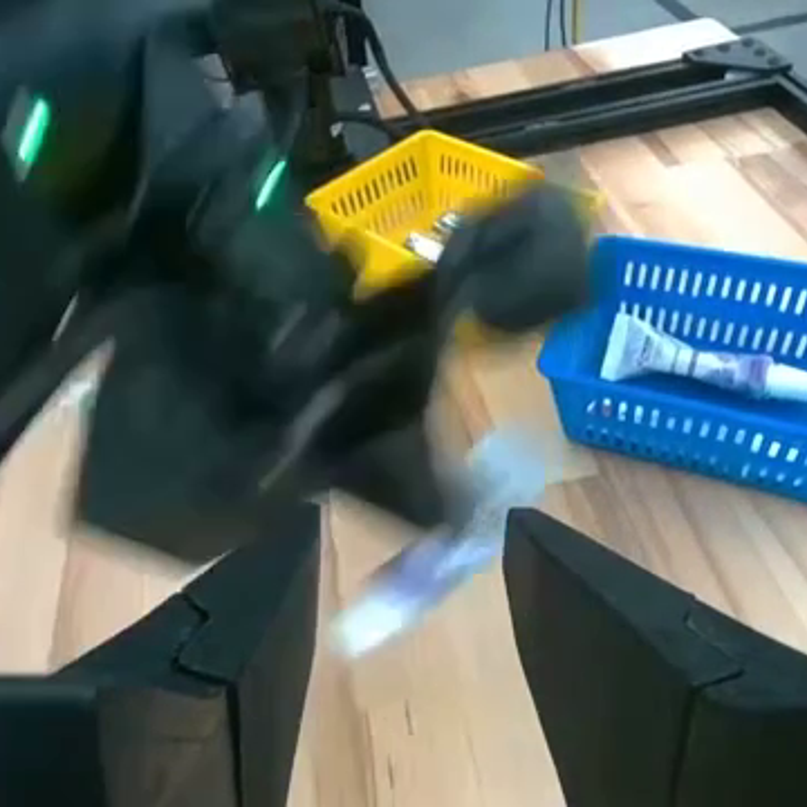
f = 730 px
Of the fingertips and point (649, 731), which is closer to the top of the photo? the fingertips
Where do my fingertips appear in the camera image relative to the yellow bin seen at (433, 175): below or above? below
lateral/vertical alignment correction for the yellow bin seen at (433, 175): right 4.0 centimeters, up 2.7 centimeters
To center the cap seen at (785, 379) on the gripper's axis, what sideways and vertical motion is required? right 20.0 centimeters, down 5.8 centimeters
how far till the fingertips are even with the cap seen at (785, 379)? 24.5 centimeters
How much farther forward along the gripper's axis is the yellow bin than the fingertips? 43.6 centimeters
